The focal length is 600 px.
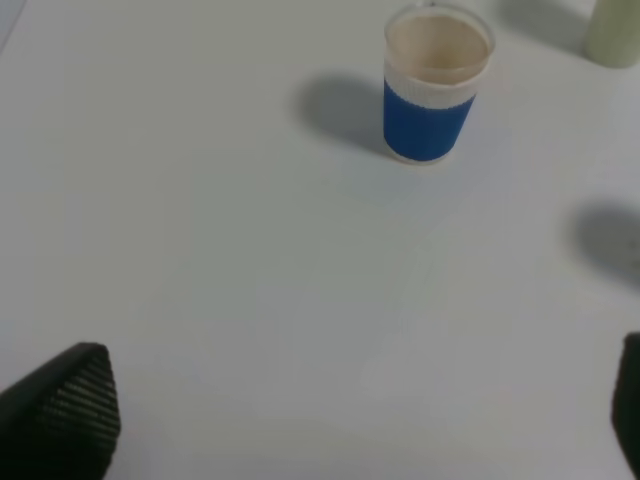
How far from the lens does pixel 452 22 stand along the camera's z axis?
1.205ft

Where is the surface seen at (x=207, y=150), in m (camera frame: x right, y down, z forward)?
(-0.083, -0.065, 0.426)

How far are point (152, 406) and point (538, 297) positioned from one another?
0.997ft

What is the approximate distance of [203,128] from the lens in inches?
17.26

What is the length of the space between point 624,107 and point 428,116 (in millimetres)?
190

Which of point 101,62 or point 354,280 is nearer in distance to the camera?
point 354,280

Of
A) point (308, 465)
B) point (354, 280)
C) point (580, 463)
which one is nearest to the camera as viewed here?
point (580, 463)

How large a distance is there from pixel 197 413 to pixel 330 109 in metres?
0.24

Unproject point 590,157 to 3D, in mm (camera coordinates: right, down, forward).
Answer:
(188, -61, 433)

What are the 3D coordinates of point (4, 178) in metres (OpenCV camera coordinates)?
(-0.213, -0.043, 0.407)

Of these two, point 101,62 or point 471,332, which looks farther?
point 101,62

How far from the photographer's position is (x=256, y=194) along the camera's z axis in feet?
1.33

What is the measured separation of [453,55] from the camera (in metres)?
0.37

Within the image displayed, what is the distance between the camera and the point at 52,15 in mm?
508

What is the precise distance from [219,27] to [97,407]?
462 mm

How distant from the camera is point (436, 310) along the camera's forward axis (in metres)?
0.36

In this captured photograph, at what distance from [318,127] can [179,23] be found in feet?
0.54

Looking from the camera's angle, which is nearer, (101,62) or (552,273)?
(552,273)

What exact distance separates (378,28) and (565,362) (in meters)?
0.44

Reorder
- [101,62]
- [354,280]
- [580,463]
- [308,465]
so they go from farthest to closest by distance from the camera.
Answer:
[101,62] > [354,280] > [308,465] > [580,463]

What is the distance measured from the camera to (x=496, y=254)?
383 mm

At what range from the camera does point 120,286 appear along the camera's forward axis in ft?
1.18

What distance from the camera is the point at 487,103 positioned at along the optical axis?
462 mm
